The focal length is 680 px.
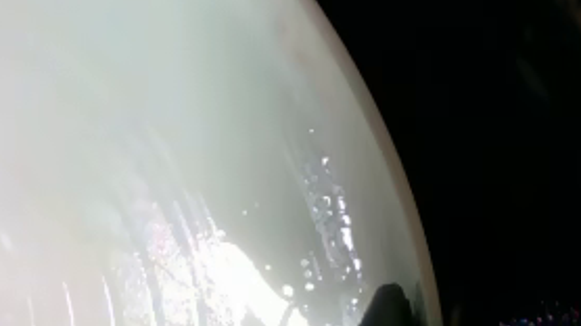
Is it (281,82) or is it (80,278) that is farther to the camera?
(80,278)

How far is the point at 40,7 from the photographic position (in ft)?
0.358

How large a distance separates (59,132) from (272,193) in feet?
0.118

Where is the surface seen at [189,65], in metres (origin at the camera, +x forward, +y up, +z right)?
(0.103, 0.015, -0.014)

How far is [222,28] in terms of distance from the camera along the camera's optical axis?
0.327ft

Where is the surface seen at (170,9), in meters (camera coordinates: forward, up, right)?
(0.102, 0.023, -0.017)

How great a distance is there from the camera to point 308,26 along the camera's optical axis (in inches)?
3.77

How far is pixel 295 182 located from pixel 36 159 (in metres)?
0.043

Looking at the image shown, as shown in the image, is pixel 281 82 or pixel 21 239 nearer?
pixel 281 82

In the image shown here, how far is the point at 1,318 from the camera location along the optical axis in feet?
0.419

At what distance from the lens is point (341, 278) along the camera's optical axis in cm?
10.4

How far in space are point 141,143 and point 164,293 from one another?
0.081ft

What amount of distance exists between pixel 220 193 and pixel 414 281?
32mm

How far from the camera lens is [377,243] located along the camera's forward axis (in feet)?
0.328

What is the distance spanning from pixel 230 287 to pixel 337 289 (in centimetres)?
1.7

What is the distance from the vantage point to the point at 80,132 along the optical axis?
11.3 cm

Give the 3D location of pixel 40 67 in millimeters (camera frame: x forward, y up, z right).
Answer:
(112, 15, -38)

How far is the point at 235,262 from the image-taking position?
11.0cm

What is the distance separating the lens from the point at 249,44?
99mm
